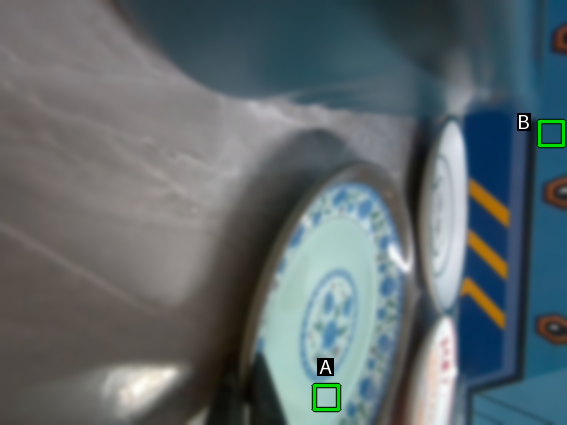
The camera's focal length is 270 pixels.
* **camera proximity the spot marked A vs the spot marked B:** spot marked A
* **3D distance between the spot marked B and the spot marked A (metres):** 0.51
